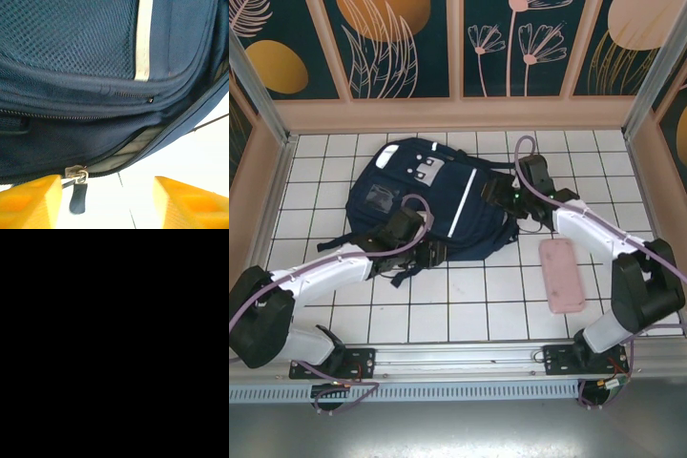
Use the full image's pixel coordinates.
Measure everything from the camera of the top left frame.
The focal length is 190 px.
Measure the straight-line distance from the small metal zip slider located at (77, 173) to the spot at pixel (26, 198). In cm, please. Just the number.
5.2
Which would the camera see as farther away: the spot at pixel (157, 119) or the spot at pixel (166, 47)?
spot at pixel (157, 119)
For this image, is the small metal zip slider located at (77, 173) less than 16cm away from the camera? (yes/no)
yes
